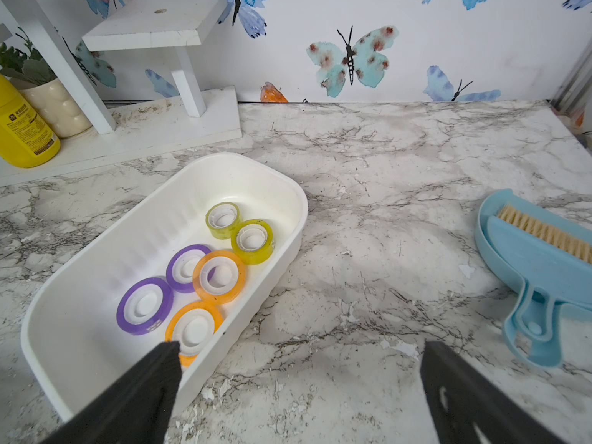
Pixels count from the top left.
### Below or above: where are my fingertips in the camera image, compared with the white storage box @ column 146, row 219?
The fingertips appear below the white storage box @ column 146, row 219 in the camera image.

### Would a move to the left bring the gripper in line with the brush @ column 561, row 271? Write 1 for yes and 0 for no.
0

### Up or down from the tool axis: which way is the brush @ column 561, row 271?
To aim directly at the brush @ column 561, row 271, the end effector must shift, in its own frame, down.

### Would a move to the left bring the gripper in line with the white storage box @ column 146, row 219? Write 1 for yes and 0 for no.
1

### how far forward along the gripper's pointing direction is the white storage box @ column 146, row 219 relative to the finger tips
Estimated 0.183 meters.

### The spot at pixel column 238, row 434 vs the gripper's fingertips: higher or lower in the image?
The spot at pixel column 238, row 434 is lower in the image.

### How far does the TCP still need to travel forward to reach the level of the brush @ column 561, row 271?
0.134 meters.

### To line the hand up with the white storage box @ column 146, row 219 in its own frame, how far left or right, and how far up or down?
You'd move 0.162 meters to the left and 0.044 meters down.

